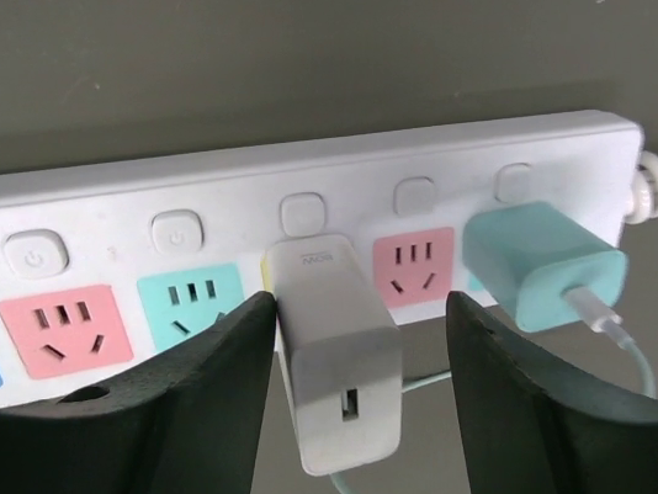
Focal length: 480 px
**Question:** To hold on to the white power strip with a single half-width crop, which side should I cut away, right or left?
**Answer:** Right

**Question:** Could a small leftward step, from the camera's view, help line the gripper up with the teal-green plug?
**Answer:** No

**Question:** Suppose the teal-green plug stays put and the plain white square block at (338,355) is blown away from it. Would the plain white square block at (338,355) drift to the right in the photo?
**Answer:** No

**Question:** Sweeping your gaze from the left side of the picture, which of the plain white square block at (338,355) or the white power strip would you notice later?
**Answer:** The plain white square block

